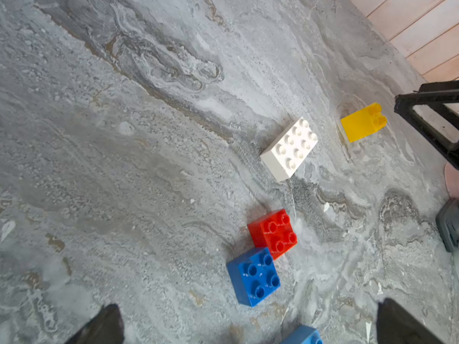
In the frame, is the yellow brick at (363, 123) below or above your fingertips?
Above.
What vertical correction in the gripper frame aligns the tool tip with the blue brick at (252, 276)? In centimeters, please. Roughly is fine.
Down 7 centimeters.
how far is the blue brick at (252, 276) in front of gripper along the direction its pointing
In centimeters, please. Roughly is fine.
Roughly 7 centimeters.
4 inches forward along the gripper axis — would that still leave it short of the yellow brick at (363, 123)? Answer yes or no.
yes
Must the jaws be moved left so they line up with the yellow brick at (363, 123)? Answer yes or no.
no
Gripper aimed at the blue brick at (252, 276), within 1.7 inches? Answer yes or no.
no
